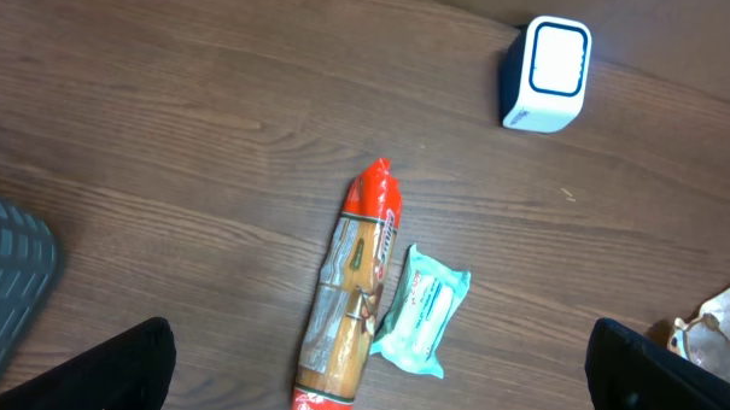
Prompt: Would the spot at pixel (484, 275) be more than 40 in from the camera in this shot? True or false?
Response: false

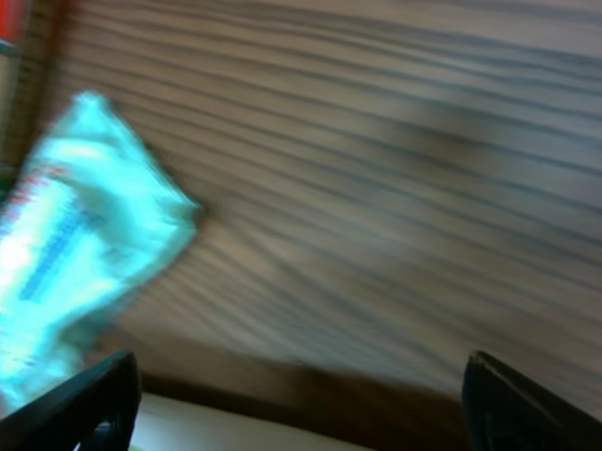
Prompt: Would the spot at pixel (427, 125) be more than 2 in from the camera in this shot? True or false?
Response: true

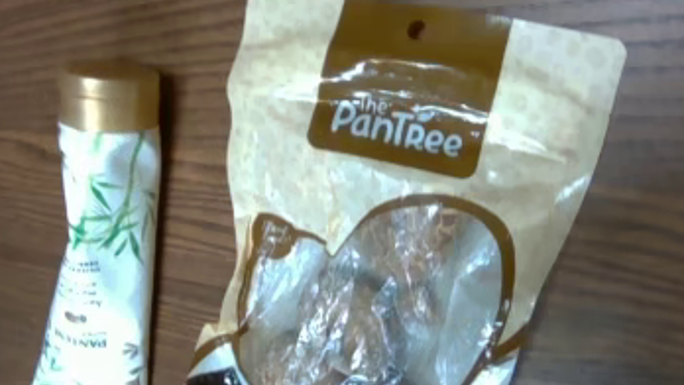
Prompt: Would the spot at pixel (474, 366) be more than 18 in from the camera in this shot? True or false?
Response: false

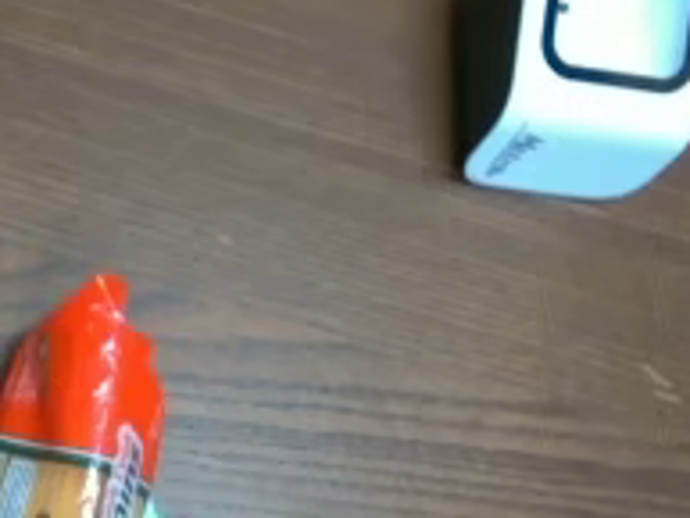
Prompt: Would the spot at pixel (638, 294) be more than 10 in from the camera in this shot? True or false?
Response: true

